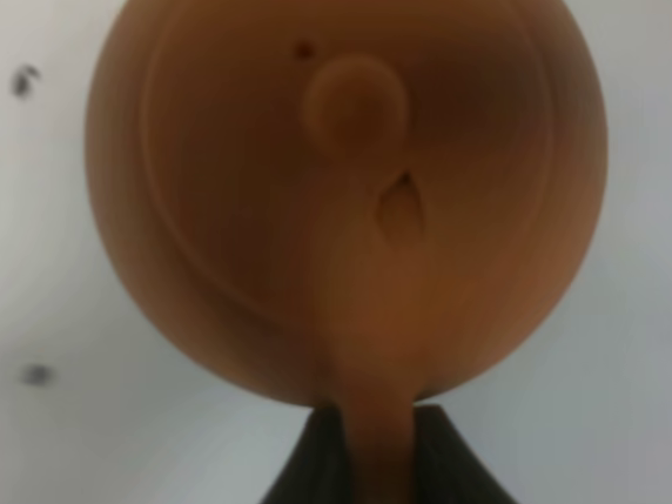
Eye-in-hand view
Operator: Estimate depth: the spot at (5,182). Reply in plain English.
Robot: Roughly 0.208 m.
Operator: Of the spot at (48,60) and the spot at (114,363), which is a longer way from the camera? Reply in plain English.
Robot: I'd go with the spot at (114,363).
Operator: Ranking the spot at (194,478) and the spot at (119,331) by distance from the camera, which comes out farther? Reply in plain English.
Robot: The more distant is the spot at (194,478).
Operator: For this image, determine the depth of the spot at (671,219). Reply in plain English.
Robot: Its depth is about 0.296 m.
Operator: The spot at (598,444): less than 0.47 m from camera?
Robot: yes
